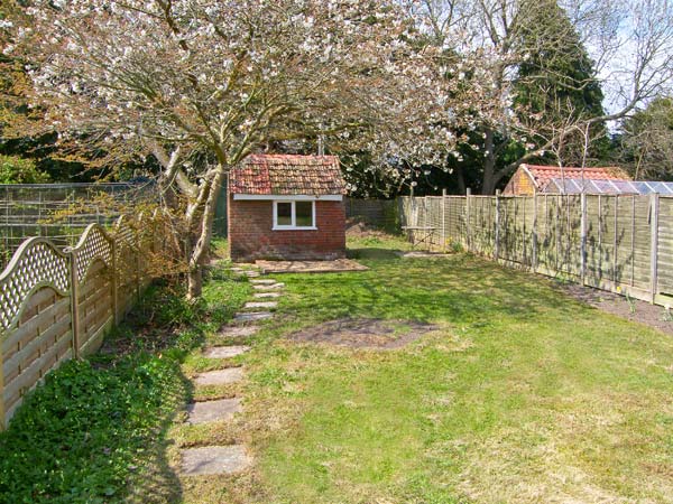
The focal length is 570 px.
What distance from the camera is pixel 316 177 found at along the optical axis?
16.4 m

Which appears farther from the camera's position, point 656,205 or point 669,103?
point 669,103

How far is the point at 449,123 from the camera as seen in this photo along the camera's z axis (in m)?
10.9

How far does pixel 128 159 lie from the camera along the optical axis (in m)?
10.1

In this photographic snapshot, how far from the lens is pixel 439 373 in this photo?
230 inches

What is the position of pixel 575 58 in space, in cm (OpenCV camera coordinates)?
(1077, -870, 2572)

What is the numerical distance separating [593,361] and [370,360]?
2.45 metres

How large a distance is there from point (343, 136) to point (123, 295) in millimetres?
5147

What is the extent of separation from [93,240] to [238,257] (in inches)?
368

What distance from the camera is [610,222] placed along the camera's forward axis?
10500 millimetres

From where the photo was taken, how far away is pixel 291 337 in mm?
7320

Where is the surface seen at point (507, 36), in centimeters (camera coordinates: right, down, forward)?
(762, -962, 2548)

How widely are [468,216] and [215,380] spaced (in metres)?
13.4

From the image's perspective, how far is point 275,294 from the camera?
35.2 feet

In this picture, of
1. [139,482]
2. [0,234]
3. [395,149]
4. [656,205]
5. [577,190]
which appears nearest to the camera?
[139,482]

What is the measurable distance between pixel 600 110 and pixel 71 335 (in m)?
28.7

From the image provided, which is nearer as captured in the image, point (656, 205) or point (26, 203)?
point (656, 205)

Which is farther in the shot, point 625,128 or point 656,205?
point 625,128

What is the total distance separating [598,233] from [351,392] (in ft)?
24.9

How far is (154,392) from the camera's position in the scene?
5.09 m

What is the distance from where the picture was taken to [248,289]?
1105cm

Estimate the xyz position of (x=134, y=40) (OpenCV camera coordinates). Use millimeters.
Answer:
(-2700, -2820, 7629)

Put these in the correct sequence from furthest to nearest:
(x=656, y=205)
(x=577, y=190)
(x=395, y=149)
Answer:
(x=577, y=190)
(x=395, y=149)
(x=656, y=205)
